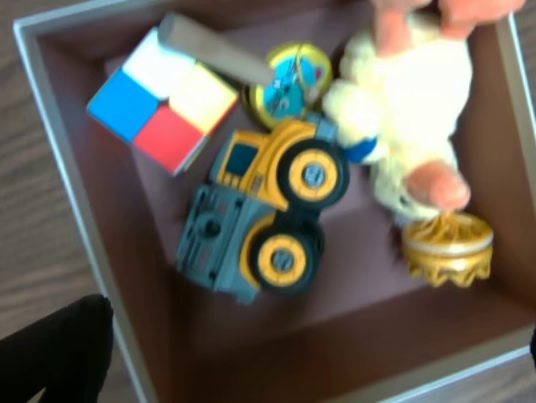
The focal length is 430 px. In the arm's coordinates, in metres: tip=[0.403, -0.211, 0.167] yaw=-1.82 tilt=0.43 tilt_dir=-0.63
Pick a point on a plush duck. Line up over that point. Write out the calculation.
Plush duck: at (396, 98)
Spot straight below the gripper: (283, 220)
Error right in the image ≈ 0.051 m
Error up in the image ≈ 0.057 m
Image right, in the arm's axes = (cos(yaw), sin(yaw)) = (cos(-1.82), sin(-1.82)) = (-0.247, -0.969)
Image up, in the arm's axes = (-sin(yaw), cos(yaw)) = (0.969, -0.247)
Move = error right × image right + error up × image up = 0.051 × (-0.247, -0.969) + 0.057 × (0.969, -0.247) = (0.043, -0.063) m
Target = tip + move = (0.403, -0.211) + (0.043, -0.063) = (0.446, -0.274) m
Length of the move = √(0.043² + (-0.063)²) = 0.076 m
Lined up to begin with (within 0.02 m)? 0.076 ≥ 0.02, so no
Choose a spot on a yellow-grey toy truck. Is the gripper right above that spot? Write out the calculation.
Yellow-grey toy truck: at (251, 244)
Spot straight below the gripper: (283, 220)
Error right in the image ≈ -0.015 m
Error up in the image ≈ -0.013 m
Image right, in the arm's axes = (cos(yaw), sin(yaw)) = (cos(-1.82), sin(-1.82)) = (-0.247, -0.969)
Image up, in the arm's axes = (-sin(yaw), cos(yaw)) = (0.969, -0.247)
Move = error right × image right + error up × image up = -0.015 × (-0.247, -0.969) + (-0.013) × (0.969, -0.247) = (-0.009, 0.018) m
Target = tip + move = (0.403, -0.211) + (-0.009, 0.018) = (0.394, -0.193) m
Length of the move = √((-0.009)² + 0.018²) = 0.02012 m
Lined up (within 0.02 m)? 0.02012 ≥ 0.02, so no
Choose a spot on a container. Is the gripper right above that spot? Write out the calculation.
Container: at (382, 336)
Spot straight below the gripper: (283, 220)
Error right in the image ≈ 0.057 m
Error up in the image ≈ -0.072 m
Image right, in the arm's axes = (cos(yaw), sin(yaw)) = (cos(-1.82), sin(-1.82)) = (-0.247, -0.969)
Image up, in the arm's axes = (-sin(yaw), cos(yaw)) = (0.969, -0.247)
Move = error right × image right + error up × image up = 0.057 × (-0.247, -0.969) + (-0.072) × (0.969, -0.247) = (-0.084, -0.037) m
Target = tip + move = (0.403, -0.211) + (-0.084, -0.037) = (0.319, -0.248) m
Length of the move = √((-0.084)² + (-0.037)²) = 0.092 m
Lined up (within 0.02 m)? 0.092 ≥ 0.02, so no
